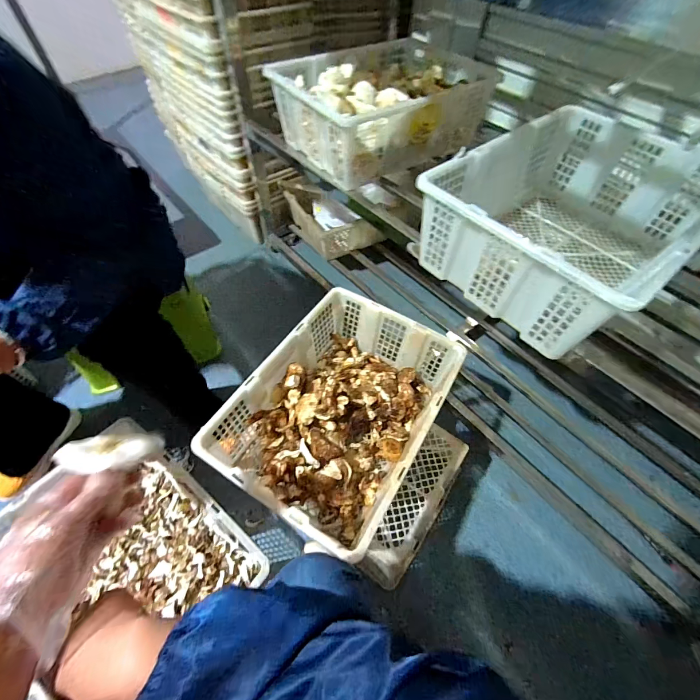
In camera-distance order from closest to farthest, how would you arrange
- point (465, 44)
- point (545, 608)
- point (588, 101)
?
point (545, 608) < point (588, 101) < point (465, 44)

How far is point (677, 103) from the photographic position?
757 mm

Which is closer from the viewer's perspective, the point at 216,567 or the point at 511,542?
the point at 216,567

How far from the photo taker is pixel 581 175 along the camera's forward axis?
0.75 meters

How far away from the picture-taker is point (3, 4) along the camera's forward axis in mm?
1414

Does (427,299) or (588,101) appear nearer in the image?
(588,101)

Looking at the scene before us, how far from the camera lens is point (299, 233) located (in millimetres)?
1368

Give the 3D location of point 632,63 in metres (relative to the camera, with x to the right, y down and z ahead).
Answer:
(0.683, -0.693, 0.819)

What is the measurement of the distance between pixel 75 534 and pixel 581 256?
888 millimetres

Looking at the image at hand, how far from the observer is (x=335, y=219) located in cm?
134.7

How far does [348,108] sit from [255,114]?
15.99 inches

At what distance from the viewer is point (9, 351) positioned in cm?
45.5

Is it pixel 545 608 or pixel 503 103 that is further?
pixel 503 103

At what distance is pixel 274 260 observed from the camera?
4.526 feet

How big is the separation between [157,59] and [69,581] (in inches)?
60.23

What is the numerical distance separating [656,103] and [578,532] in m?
1.03

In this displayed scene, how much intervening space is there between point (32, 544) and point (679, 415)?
1397 mm

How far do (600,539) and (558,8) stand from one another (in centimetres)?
136.4

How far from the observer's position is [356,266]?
129.0 centimetres

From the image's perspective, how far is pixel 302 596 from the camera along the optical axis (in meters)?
0.32

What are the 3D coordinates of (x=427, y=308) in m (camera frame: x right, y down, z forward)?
(0.278, -0.150, 1.225)

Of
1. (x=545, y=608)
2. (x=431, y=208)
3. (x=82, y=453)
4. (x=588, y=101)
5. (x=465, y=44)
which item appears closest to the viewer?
(x=82, y=453)

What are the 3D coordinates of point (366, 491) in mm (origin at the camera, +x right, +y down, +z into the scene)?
(33, 287, 689)
